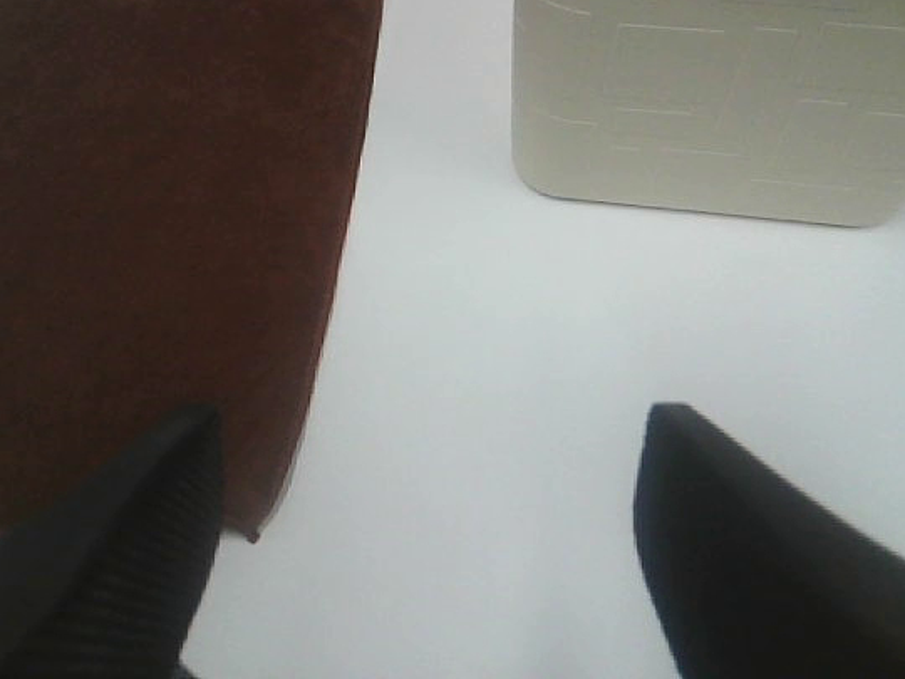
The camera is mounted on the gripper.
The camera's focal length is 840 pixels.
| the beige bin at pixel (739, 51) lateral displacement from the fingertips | right 14.1 centimetres |
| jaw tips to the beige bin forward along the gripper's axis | 27.0 centimetres |
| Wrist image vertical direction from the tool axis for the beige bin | up |
